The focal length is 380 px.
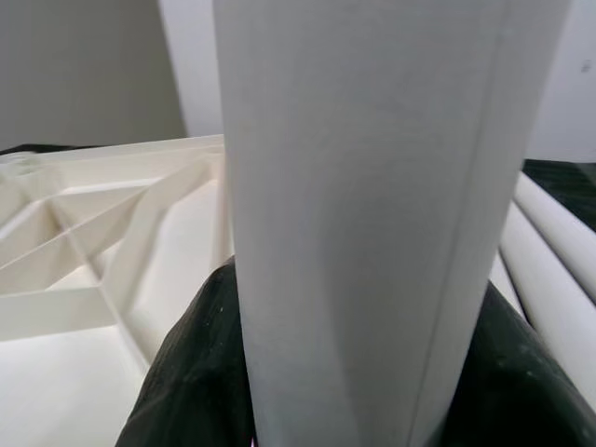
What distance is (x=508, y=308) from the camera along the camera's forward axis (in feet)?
0.21

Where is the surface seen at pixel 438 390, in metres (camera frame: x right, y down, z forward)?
(0.021, 0.026, 0.056)

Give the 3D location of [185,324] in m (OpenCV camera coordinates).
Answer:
(-0.019, 0.018, 0.064)

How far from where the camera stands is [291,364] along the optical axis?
54 millimetres

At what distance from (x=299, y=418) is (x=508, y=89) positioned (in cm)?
5.4

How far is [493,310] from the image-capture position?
6.2 centimetres

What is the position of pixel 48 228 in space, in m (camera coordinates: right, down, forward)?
(-0.209, 0.008, 0.315)

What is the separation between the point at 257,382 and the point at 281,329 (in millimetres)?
12

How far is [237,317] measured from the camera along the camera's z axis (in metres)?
0.06

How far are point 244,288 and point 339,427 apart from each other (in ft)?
0.08

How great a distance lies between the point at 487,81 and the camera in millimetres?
45

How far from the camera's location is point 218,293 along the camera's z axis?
68 mm

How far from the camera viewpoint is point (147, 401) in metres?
0.05

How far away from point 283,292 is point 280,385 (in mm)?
15

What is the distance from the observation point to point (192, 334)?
0.06 meters

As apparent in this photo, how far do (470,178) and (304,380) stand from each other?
37mm

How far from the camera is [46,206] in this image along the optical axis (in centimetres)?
33.3
